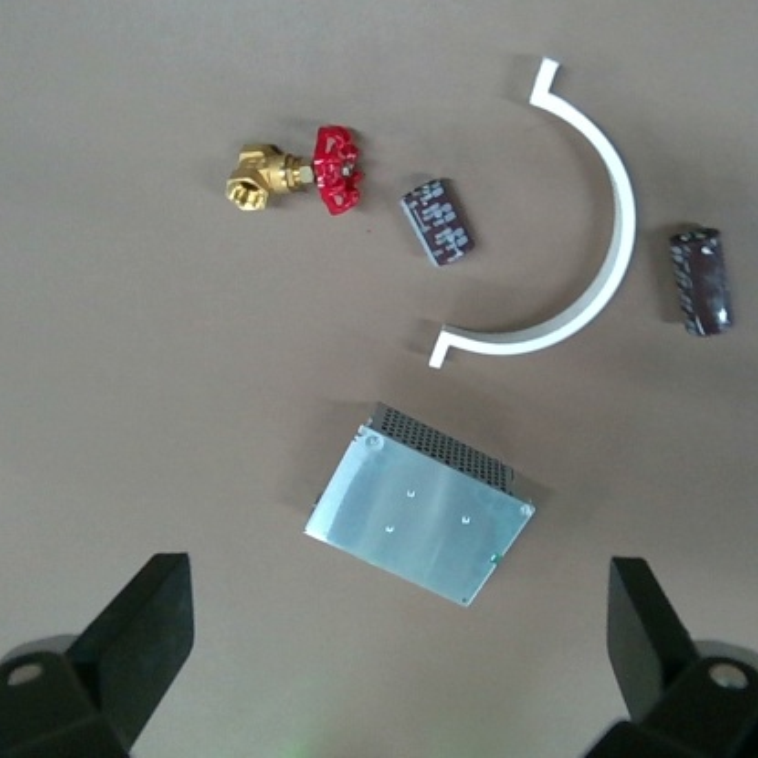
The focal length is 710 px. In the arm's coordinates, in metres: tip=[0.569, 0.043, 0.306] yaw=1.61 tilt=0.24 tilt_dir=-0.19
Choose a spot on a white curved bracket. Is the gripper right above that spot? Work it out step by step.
White curved bracket: at (578, 315)
Spot straight below the gripper: (453, 272)
Offset right in the picture ≈ 0.078 m
Offset up in the picture ≈ -0.023 m
Picture right, in the arm's axes = (cos(yaw), sin(yaw)) = (cos(1.61), sin(1.61)) = (-0.039, 0.999)
Picture up, in the arm's axes = (-sin(yaw), cos(yaw)) = (-0.999, -0.039)
Move = offset right * picture right + offset up * picture up = 0.078 * (-0.039, 0.999) + (-0.023) * (-0.999, -0.039) = (0.020, 0.079) m
New position = tip + move = (0.569, 0.043) + (0.020, 0.079) = (0.589, 0.122) m
Distance to move = sqrt(0.020^2 + 0.079^2) = 0.081 m
Lined up (within 0.02 m)? 0.081 >= 0.02, so no
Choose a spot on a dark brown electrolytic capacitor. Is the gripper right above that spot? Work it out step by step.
Dark brown electrolytic capacitor: at (696, 251)
Spot straight below the gripper: (453, 272)
Offset right in the picture ≈ 0.146 m
Offset up in the picture ≈ 0.018 m
Picture right, in the arm's axes = (cos(yaw), sin(yaw)) = (cos(1.61), sin(1.61)) = (-0.039, 0.999)
Picture up, in the arm's axes = (-sin(yaw), cos(yaw)) = (-0.999, -0.039)
Move = offset right * picture right + offset up * picture up = 0.146 * (-0.039, 0.999) + 0.018 * (-0.999, -0.039) = (-0.024, 0.145) m
New position = tip + move = (0.569, 0.043) + (-0.024, 0.145) = (0.545, 0.188) m
Distance to move = sqrt((-0.024)^2 + 0.145^2) = 0.147 m
Lined up (within 0.02 m)? 0.147 >= 0.02, so no
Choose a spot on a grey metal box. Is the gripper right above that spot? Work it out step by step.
Grey metal box: at (415, 503)
Spot straight below the gripper: (453, 272)
Offset right in the picture ≈ -0.027 m
Offset up in the picture ≈ -0.151 m
Picture right, in the arm's axes = (cos(yaw), sin(yaw)) = (cos(1.61), sin(1.61)) = (-0.039, 0.999)
Picture up, in the arm's axes = (-sin(yaw), cos(yaw)) = (-0.999, -0.039)
Move = offset right * picture right + offset up * picture up = -0.027 * (-0.039, 0.999) + (-0.151) * (-0.999, -0.039) = (0.152, -0.021) m
New position = tip + move = (0.569, 0.043) + (0.152, -0.021) = (0.721, 0.022) m
Distance to move = sqrt(0.152^2 + (-0.021)^2) = 0.153 m
Lined up (within 0.02 m)? 0.153 >= 0.02, so no
